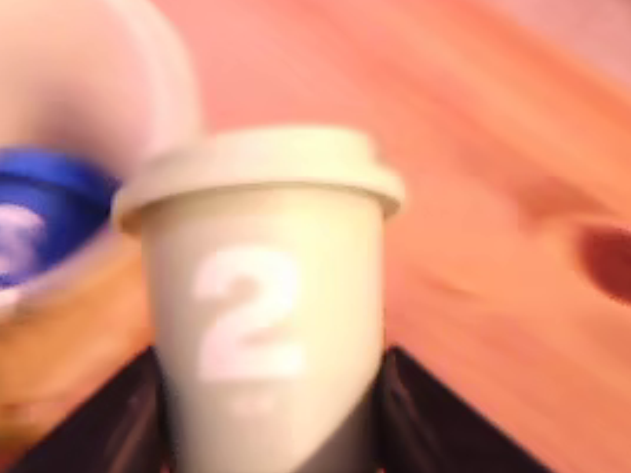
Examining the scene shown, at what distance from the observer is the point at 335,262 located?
4.68 inches

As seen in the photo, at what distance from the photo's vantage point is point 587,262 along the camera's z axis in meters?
0.276

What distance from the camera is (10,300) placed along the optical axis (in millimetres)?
157

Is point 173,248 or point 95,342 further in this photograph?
point 95,342

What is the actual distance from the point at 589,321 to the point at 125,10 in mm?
141

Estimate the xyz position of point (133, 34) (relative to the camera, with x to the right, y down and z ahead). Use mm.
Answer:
(-34, -38, 193)

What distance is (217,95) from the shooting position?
281 mm

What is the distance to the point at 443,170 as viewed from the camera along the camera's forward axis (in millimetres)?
282

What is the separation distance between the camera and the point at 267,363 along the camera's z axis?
0.115m

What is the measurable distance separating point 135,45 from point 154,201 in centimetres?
8.3

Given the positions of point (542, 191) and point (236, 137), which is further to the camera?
point (542, 191)

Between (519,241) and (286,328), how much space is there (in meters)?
0.169

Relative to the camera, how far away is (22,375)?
182mm

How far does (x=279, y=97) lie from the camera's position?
28.4cm

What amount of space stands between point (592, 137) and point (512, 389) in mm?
80

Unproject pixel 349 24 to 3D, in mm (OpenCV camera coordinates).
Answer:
(10, -60, 301)

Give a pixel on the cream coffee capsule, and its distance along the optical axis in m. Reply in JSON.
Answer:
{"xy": [262, 304], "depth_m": 0.115}

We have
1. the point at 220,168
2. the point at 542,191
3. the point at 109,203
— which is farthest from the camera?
the point at 542,191
